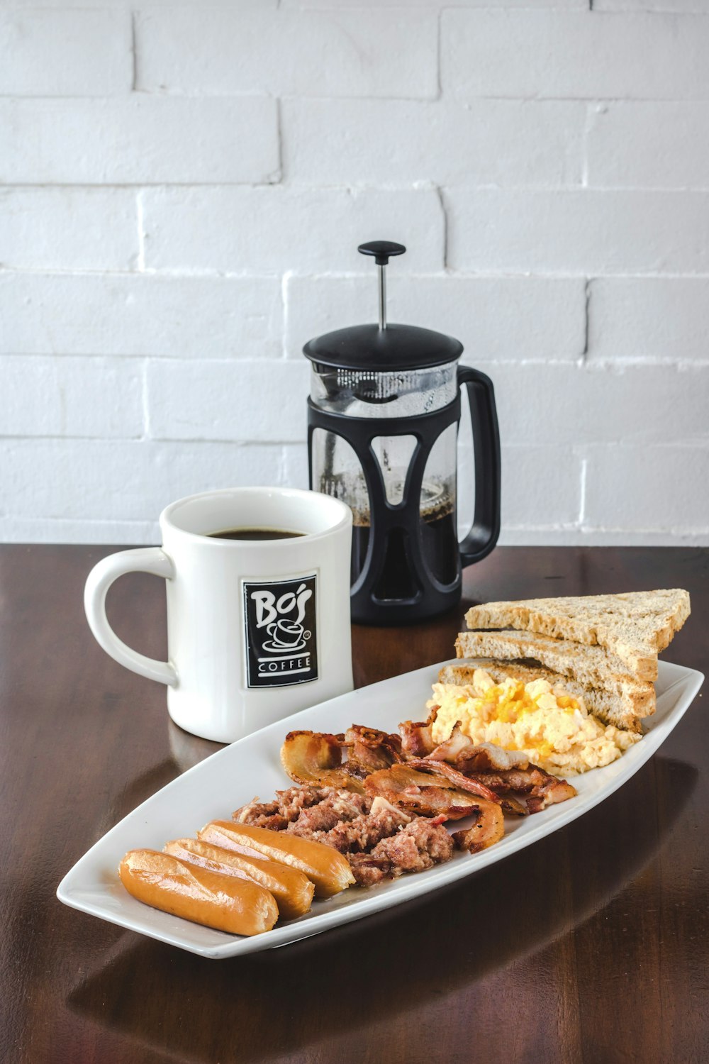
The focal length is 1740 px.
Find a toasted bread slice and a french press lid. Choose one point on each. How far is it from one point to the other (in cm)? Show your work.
Toasted bread slice: pixel (598, 623), depth ≈ 88.6 cm
French press lid: pixel (383, 334), depth ≈ 95.4 cm
Gap in the image plane ≈ 18.8 cm
Depth gap = 95.4 − 88.6 = 6.8 cm
Distance = √(gap in the image plane² + depth gap²) = √(18.8² + 6.8²) = 20.0 cm
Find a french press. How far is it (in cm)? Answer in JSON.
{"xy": [402, 457], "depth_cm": 98.8}
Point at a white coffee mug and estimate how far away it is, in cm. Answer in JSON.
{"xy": [242, 606], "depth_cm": 81.9}
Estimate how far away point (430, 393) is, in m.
0.963
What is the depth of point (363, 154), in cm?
127.5
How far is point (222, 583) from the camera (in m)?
0.818
